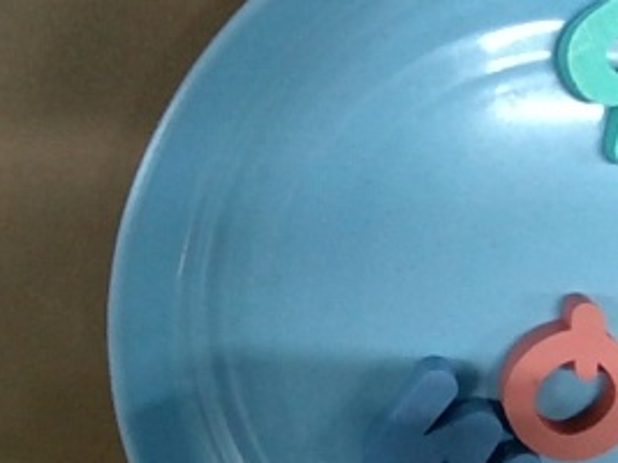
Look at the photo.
* **depth order pixel (302,103) vs pixel (1,406) - farther:** Pixel (1,406)
* **pixel (65,40) depth (from camera):** 7.8 in
* **depth at pixel (390,49):** 7.3 in
* **depth reading for pixel (133,431):** 7.5 in
